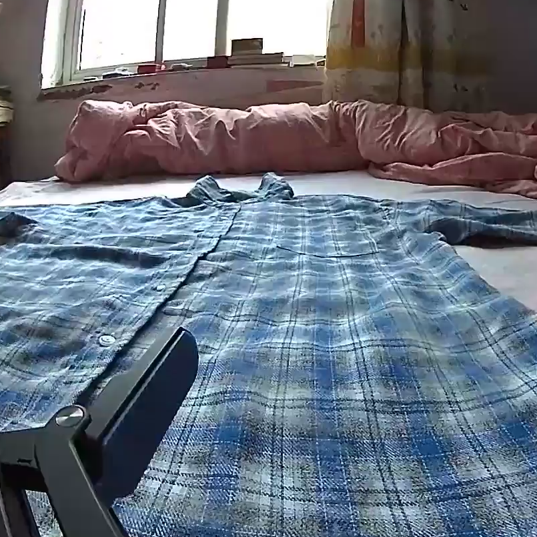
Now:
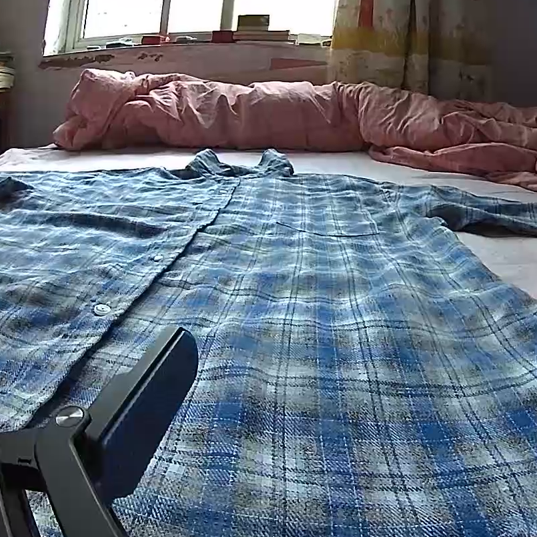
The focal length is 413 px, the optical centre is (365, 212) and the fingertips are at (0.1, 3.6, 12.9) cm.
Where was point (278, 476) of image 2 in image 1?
[276, 494]
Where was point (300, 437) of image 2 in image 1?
[297, 456]
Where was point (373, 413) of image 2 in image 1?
[369, 431]
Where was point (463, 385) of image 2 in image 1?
[459, 399]
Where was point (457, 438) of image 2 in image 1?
[452, 452]
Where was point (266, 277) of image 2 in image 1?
[266, 301]
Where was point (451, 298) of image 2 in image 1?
[448, 313]
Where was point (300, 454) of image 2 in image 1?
[297, 473]
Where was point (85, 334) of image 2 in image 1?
[90, 365]
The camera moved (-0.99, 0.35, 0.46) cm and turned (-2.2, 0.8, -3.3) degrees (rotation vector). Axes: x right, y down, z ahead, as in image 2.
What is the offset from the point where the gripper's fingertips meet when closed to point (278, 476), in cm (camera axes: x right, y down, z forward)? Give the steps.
Match in image 1: (276, 494)
Lens distortion: too large to triangulate
Depth by eye: about 12.5 cm
Right of the camera: about -3.2 cm
Down from the camera: about 9.6 cm
From the fingertips = (right, down, depth) - fingertips = (-3.2, 9.6, 12.5) - (0.1, 3.6, 12.9) = (-3.3, 6.0, -0.4) cm
Between the fingers? no
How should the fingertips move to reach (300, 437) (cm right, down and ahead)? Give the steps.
Match in image 1: (297, 456)
Lens distortion: too large to triangulate
Depth by eye: about 14.7 cm
Right of the camera: about -2.6 cm
Down from the camera: about 9.1 cm
From the fingertips = (right, down, depth) - fingertips = (-2.6, 9.1, 14.7) - (0.1, 3.6, 12.9) = (-2.7, 5.5, 1.8) cm
Between the fingers? no
